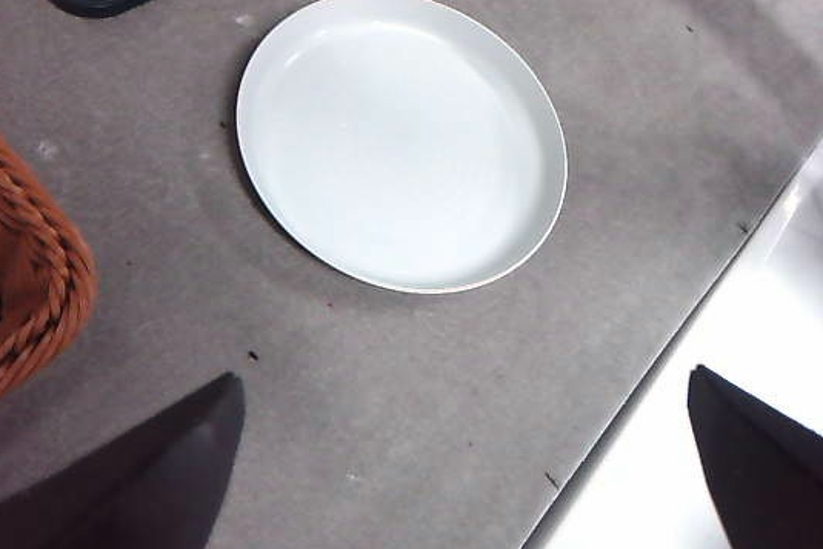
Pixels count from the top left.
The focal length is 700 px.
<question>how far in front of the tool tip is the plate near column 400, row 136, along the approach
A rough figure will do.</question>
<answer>Around 28cm</answer>
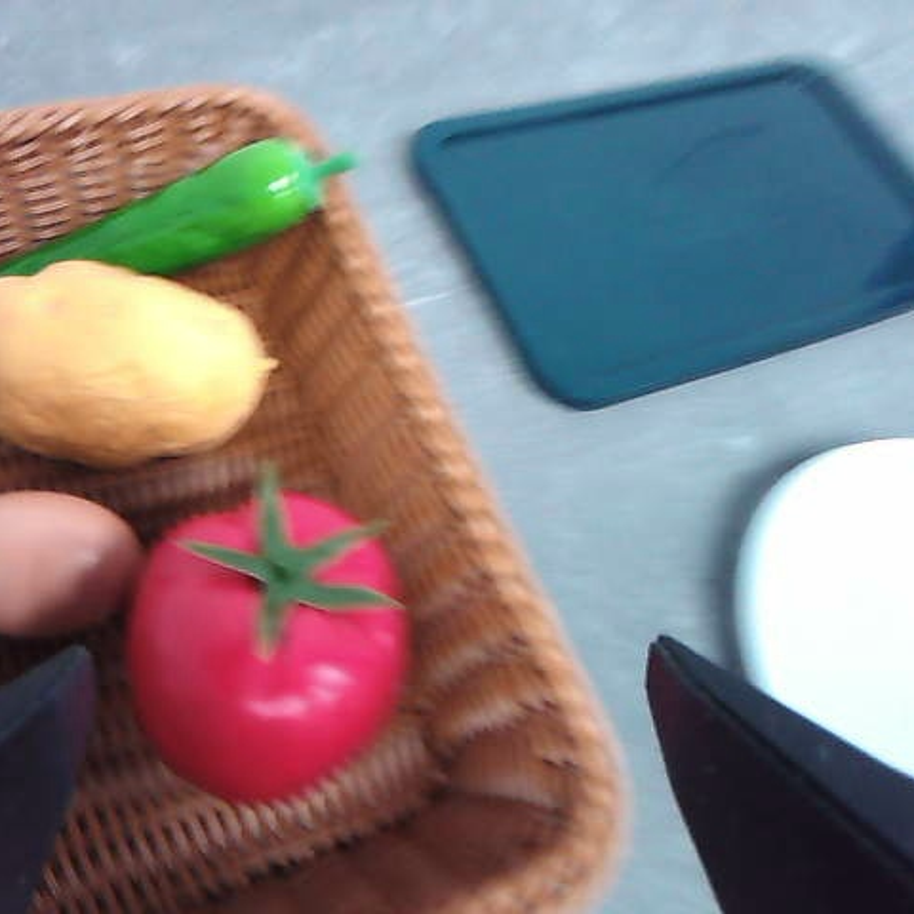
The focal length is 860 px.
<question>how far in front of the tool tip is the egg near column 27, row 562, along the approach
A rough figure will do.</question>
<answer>Around 12cm</answer>
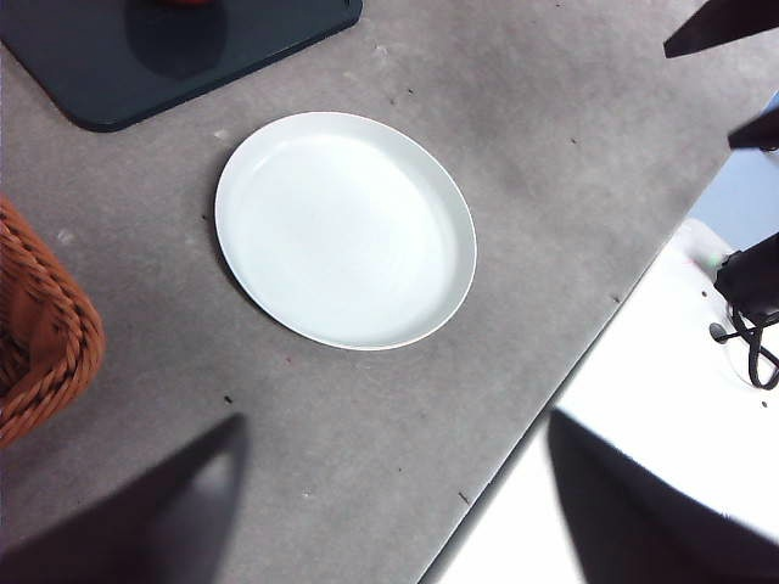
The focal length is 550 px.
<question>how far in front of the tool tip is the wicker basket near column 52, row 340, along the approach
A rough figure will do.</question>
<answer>Around 13cm</answer>
